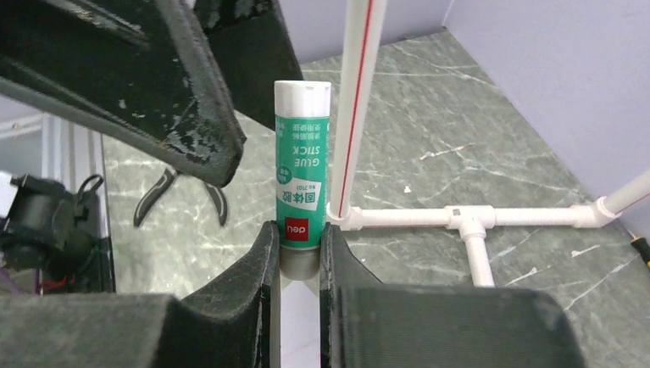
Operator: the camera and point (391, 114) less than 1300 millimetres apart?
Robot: Yes.
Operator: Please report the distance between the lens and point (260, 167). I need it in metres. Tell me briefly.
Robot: The range from the camera to point (260, 167) is 0.585 metres.
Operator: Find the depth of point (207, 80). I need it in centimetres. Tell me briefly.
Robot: The distance from the camera to point (207, 80) is 8.5 centimetres.
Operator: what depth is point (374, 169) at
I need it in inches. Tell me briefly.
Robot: The range from the camera to point (374, 169) is 23.2 inches.
